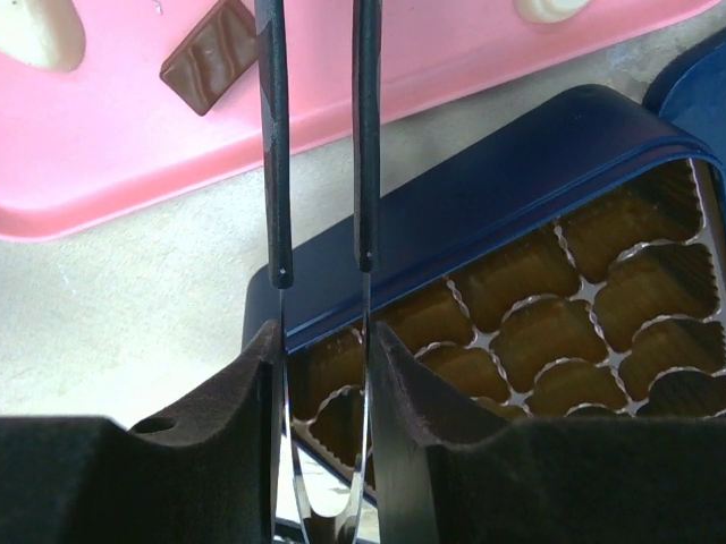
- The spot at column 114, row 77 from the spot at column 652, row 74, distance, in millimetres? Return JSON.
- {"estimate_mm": 199}
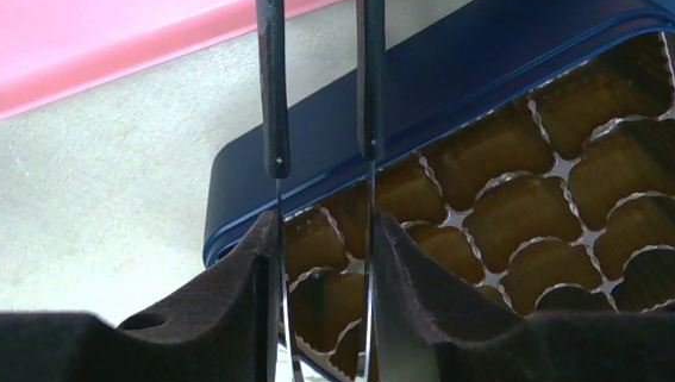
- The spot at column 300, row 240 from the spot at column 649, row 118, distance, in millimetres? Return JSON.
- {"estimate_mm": 137}
